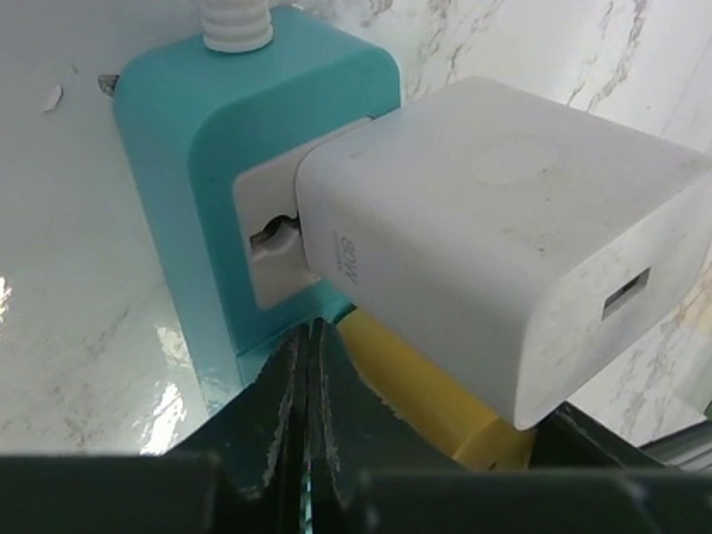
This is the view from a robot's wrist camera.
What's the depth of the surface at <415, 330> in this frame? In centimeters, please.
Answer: 11.6 cm.
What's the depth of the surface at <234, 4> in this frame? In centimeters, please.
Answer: 12.1 cm.
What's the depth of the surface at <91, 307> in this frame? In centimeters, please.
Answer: 14.8 cm.
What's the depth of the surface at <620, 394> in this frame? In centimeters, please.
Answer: 43.1 cm.
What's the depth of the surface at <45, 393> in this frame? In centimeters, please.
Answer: 15.1 cm.
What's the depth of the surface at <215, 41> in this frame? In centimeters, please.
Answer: 12.4 cm.
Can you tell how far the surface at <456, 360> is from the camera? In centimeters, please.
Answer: 11.0 cm.
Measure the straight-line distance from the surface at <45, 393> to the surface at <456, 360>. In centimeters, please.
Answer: 9.9 cm.
